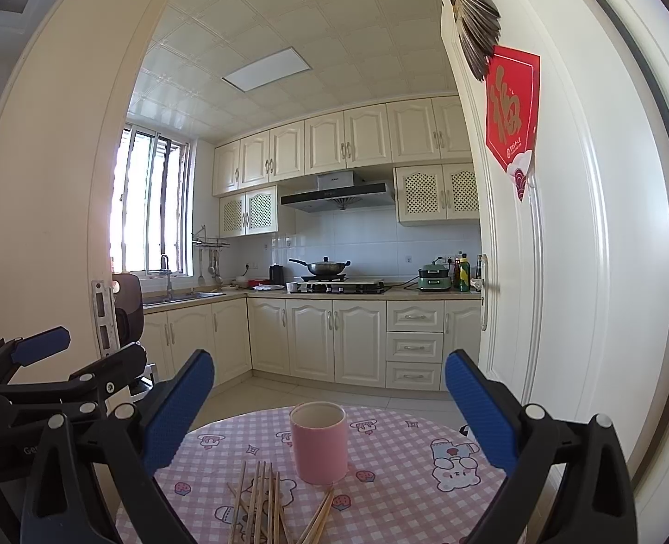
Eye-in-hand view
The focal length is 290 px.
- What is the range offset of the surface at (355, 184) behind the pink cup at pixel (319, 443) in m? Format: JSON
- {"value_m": 1.91}
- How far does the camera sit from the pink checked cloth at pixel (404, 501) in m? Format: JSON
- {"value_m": 0.28}
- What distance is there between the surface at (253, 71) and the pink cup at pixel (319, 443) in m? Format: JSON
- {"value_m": 2.07}
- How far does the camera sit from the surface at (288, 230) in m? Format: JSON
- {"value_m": 2.70}
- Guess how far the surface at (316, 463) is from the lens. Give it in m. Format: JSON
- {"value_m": 0.33}
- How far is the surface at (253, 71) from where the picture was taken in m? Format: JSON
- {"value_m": 1.54}
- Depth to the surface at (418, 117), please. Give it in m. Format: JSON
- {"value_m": 1.92}
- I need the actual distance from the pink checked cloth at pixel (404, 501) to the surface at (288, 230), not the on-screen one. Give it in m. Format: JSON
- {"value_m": 2.57}
